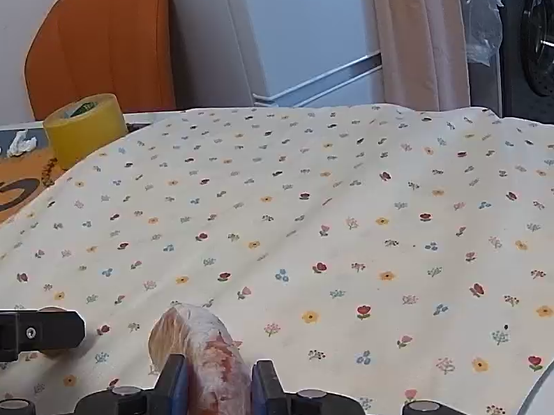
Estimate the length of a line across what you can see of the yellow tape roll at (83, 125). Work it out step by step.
Actual span ≈ 7.7 cm
Edge pixels: (51, 147), (119, 106)
Apparent span = √((119 − 51)² + (147 − 106)²) = 79 px
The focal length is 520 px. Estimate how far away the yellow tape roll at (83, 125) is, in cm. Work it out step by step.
Depth = focal length × actual span / apparent span = 520 × 7.7 / 79 = 50.7 cm
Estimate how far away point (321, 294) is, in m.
0.25
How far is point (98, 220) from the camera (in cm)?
37.9
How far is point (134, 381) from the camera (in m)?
0.23
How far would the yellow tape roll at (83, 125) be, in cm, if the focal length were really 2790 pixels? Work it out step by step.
Depth = focal length × actual span / apparent span = 2790 × 7.7 / 79 = 271.9 cm
